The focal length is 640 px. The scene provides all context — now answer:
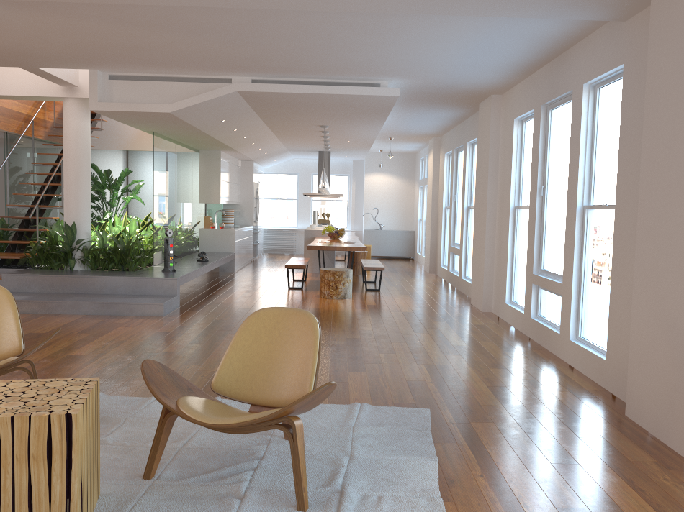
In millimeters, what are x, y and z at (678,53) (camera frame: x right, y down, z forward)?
(1860, -1120, 3503)

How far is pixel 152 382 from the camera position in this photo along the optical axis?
9.40ft

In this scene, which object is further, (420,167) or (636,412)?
(420,167)

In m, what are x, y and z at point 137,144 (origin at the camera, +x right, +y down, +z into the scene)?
(-3.96, -2.16, 12.47)

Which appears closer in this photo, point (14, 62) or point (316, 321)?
point (316, 321)

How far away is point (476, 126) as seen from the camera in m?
9.28

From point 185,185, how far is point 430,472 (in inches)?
344

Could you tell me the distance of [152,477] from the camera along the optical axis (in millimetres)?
2922

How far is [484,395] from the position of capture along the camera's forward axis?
4.38 m

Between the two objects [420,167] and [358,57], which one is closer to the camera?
[358,57]

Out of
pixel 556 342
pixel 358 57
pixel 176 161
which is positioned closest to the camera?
pixel 556 342

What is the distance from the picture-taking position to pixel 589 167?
5.24 meters

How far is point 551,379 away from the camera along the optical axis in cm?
486

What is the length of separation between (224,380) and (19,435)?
1103 millimetres

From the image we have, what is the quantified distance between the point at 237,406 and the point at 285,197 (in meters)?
13.5

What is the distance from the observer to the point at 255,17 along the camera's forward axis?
4921 mm

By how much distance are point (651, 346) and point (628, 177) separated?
1249mm

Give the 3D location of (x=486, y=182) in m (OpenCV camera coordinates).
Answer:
(1.82, -0.93, 8.01)

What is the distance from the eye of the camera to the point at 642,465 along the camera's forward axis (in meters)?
3.22

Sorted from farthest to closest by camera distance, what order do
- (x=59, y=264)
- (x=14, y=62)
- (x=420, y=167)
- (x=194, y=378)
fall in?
(x=420, y=167) > (x=59, y=264) > (x=14, y=62) > (x=194, y=378)

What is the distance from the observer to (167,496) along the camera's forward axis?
2761mm

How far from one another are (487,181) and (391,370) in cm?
376

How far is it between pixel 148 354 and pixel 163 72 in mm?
3339
